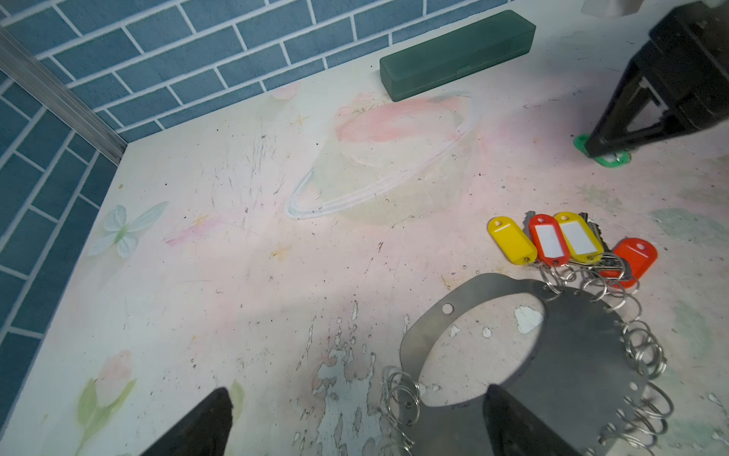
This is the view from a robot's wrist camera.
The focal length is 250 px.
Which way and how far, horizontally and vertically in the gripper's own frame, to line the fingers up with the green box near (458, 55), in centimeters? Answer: right 14.4; up 15.0
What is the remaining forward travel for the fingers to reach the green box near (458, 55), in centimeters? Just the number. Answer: 35.0
